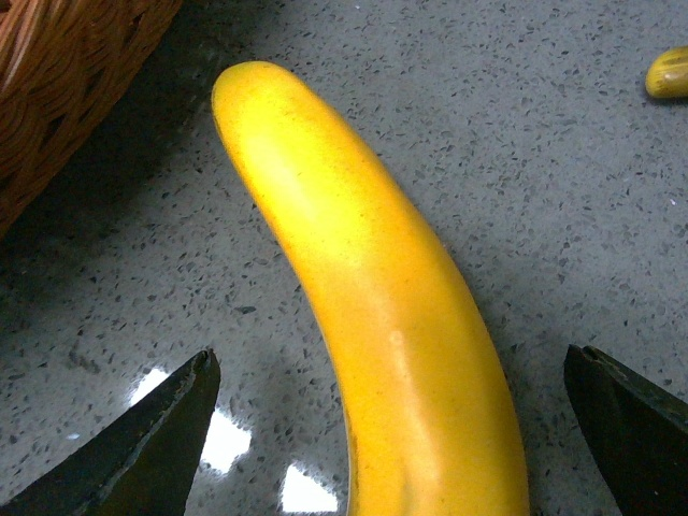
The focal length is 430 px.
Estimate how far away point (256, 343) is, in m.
0.13
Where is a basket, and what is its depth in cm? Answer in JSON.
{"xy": [72, 54], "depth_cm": 11.8}
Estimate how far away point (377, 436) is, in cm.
9.5
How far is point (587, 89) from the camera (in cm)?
15.6
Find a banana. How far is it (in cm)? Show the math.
Pixel: (668, 74)
Edges: (666, 52), (666, 97)
Size in the image = 97 - 52 = 45 px
True size ≈ 1.5 cm
Distance from the camera = focal length · true size / size in the image = 430 · 1.5 / 45 = 14.3 cm
